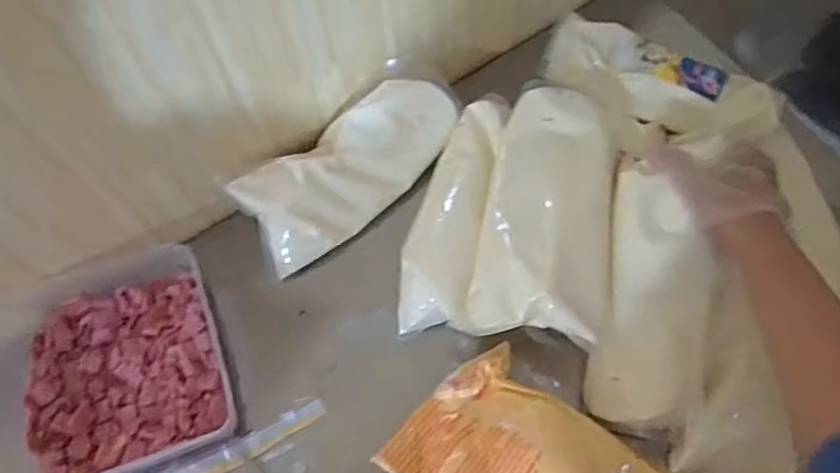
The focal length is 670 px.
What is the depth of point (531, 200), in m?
0.578
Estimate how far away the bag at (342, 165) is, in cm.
68.1
